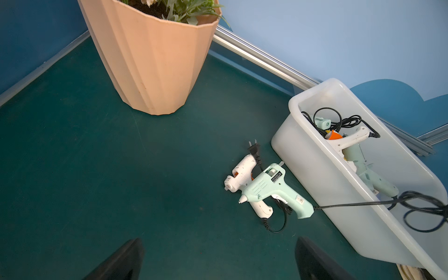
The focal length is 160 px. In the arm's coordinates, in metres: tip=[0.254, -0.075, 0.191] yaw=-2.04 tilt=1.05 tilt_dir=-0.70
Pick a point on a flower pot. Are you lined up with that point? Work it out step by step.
Flower pot: at (153, 50)
Spot straight below the gripper: (178, 247)
Error right in the image ≈ -0.078 m
Error up in the image ≈ 0.194 m
Image right, in the arm's axes = (cos(yaw), sin(yaw)) = (cos(-2.04), sin(-2.04)) = (-0.452, -0.892)
Image up, in the arm's axes = (-sin(yaw), cos(yaw)) = (0.892, -0.452)
Move = error right * image right + error up * image up = -0.078 * (-0.452, -0.892) + 0.194 * (0.892, -0.452) = (0.208, -0.018) m
Goal = tip + move = (0.254, -0.075) + (0.208, -0.018) = (0.462, -0.093) m
Length of the move = sqrt(0.208^2 + (-0.018)^2) = 0.209 m
Lined up (within 0.02 m)? 0.209 >= 0.02, so no
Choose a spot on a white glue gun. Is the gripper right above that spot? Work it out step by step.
White glue gun: at (237, 182)
Spot straight below the gripper: (178, 247)
Error right in the image ≈ 0.090 m
Error up in the image ≈ 0.096 m
Image right, in the arm's axes = (cos(yaw), sin(yaw)) = (cos(-2.04), sin(-2.04)) = (-0.452, -0.892)
Image up, in the arm's axes = (-sin(yaw), cos(yaw)) = (0.892, -0.452)
Move = error right * image right + error up * image up = 0.090 * (-0.452, -0.892) + 0.096 * (0.892, -0.452) = (0.045, -0.124) m
Goal = tip + move = (0.254, -0.075) + (0.045, -0.124) = (0.299, -0.199) m
Length of the move = sqrt(0.045^2 + (-0.124)^2) = 0.132 m
Lined up (within 0.02 m)? 0.132 >= 0.02, so no
